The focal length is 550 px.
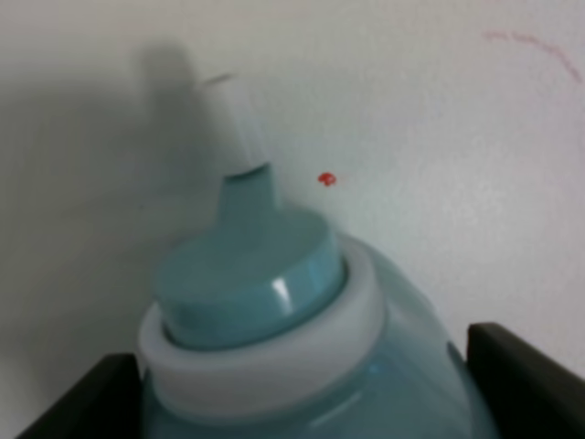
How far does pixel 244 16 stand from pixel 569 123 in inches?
3.44

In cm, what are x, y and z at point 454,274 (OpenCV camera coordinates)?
(4.3, 1.4, 15.1)

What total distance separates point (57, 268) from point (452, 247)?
10.2 cm

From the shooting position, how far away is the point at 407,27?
12.9 centimetres

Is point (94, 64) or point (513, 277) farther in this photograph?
point (513, 277)

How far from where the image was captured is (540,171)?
0.147m

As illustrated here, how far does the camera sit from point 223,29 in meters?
0.124

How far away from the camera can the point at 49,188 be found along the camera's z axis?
0.441 ft

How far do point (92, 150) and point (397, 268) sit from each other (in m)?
0.082

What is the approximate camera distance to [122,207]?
13.8 centimetres

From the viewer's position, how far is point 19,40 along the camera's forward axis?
123 mm

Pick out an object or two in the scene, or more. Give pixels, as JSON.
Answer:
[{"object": "sharpener", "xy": [266, 303]}]

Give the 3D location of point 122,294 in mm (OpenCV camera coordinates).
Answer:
(-45, 19, 144)

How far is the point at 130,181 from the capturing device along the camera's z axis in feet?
0.445

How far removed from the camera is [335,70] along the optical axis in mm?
129
